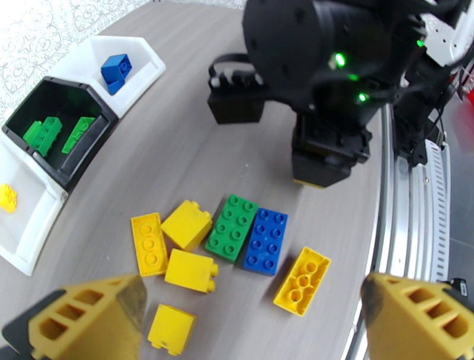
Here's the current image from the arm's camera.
<question>Measure the width of the blue brick at (263, 248) from the image. In millimeters, please.</question>
<answer>Approximately 31mm.</answer>
<question>i need the depth for the green brick at (233, 225)
In millimeters, please.</question>
<answer>Approximately 238mm.</answer>
<question>Which of the blue brick at (263, 248) and the small yellow studded plastic brick at (172, 328) is at the greater distance from the camera?</question>
<answer>The blue brick.</answer>
<question>Edge to edge, how wide is the green brick at (233, 225) (millimeters)?</question>
<answer>Approximately 32mm.</answer>
